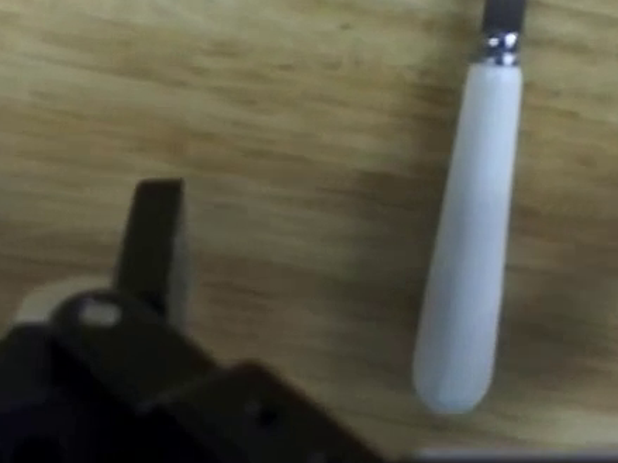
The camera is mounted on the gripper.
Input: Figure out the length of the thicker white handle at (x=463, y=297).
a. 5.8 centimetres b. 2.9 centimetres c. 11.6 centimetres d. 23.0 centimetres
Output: a. 5.8 centimetres
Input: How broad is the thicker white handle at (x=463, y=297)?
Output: 1.1 centimetres
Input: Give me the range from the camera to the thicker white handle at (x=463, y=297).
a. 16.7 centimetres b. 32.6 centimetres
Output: a. 16.7 centimetres
